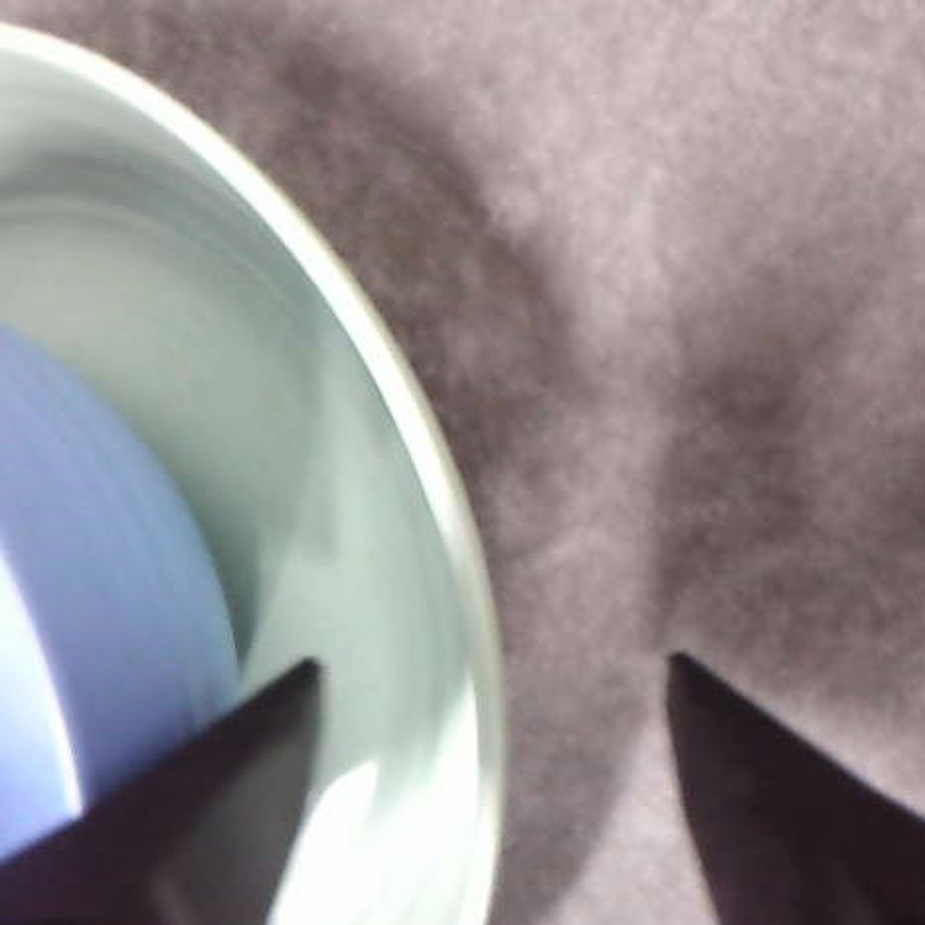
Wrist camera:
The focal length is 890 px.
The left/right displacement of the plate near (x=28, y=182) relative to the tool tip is 8.0 centimetres to the left.
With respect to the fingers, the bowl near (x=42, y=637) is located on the left.
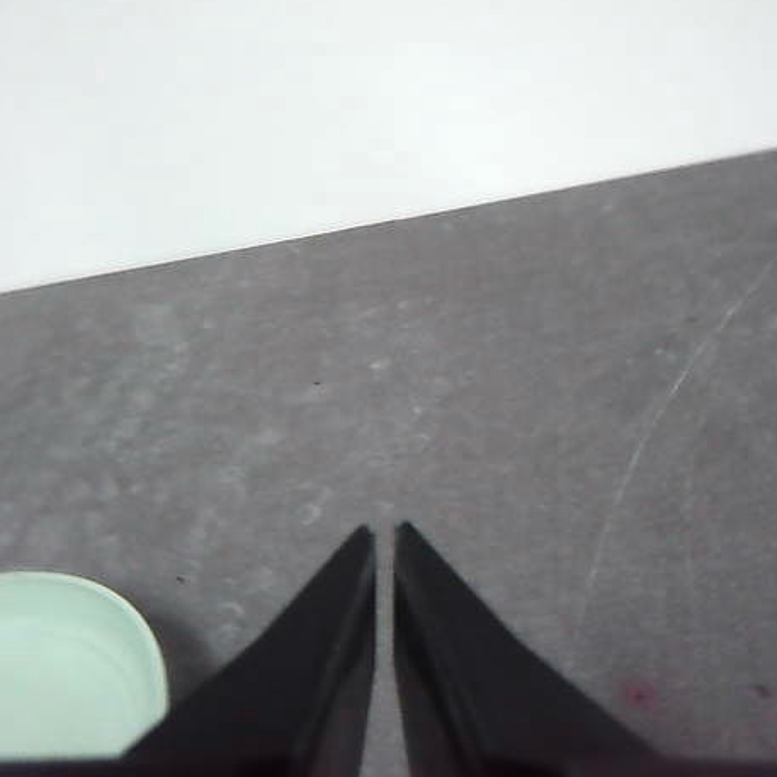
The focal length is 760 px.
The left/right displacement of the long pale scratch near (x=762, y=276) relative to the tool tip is 23.8 centimetres to the right.
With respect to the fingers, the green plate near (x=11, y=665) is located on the left.
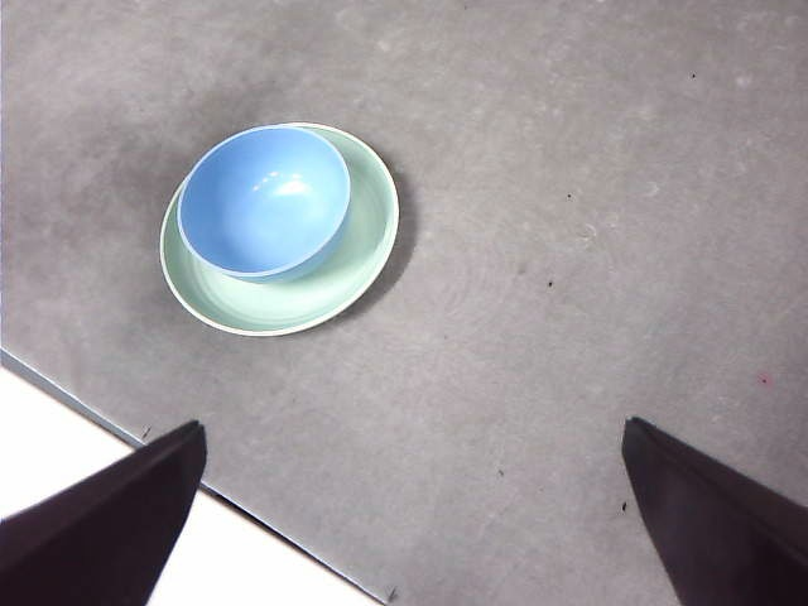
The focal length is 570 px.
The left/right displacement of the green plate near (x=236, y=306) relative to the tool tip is 14.6 centimetres to the left.
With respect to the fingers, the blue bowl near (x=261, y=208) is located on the left.
